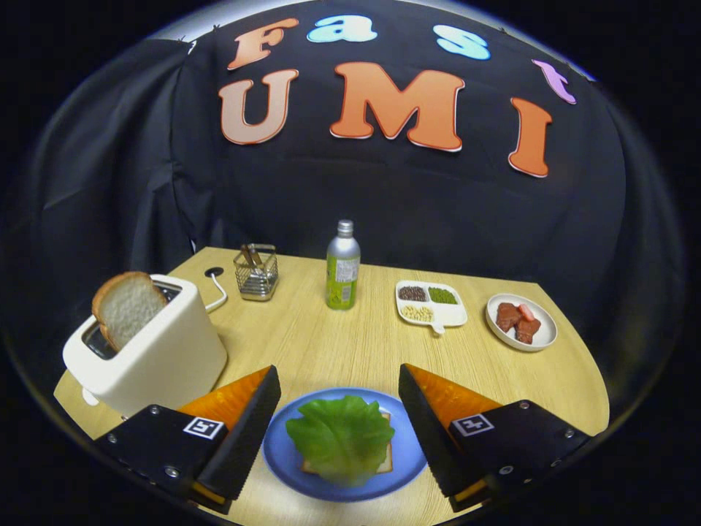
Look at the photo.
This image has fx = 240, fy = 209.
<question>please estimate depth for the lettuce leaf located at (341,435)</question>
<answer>20 centimetres</answer>
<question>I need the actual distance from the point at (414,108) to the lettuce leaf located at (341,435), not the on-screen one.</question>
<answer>78 centimetres</answer>
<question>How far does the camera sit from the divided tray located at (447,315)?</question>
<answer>46 centimetres</answer>
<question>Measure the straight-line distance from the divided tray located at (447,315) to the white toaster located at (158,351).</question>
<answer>49 centimetres</answer>
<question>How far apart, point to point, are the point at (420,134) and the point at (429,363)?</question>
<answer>62 centimetres</answer>
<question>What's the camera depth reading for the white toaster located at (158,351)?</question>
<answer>16 centimetres</answer>
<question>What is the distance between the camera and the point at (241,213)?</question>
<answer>82 centimetres</answer>
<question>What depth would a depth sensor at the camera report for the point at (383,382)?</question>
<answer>31 centimetres</answer>
